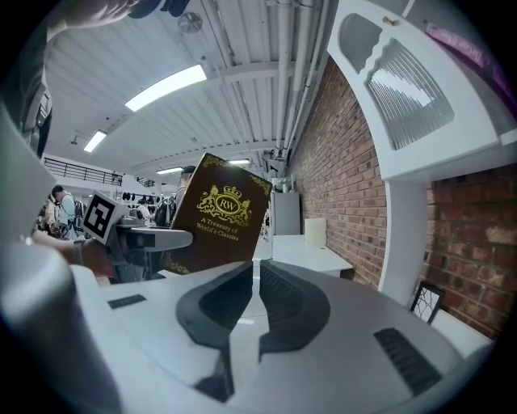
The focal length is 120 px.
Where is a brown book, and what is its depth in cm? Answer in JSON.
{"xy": [216, 217], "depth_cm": 20.5}
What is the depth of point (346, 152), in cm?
81.9
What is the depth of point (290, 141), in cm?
222.8
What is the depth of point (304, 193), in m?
2.13
